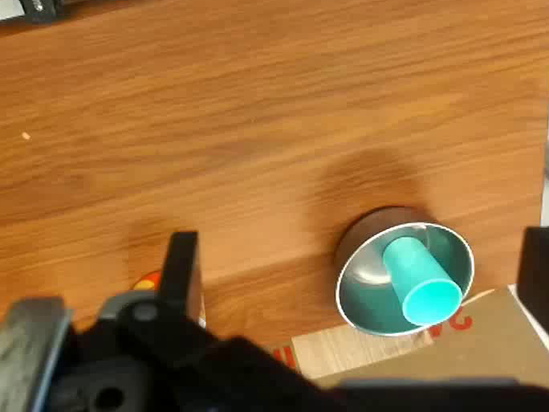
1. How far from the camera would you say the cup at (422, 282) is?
488 millimetres.
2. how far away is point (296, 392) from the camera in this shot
87 millimetres.
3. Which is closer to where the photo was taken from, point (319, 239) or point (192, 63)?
Point (192, 63).
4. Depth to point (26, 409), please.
87 millimetres.
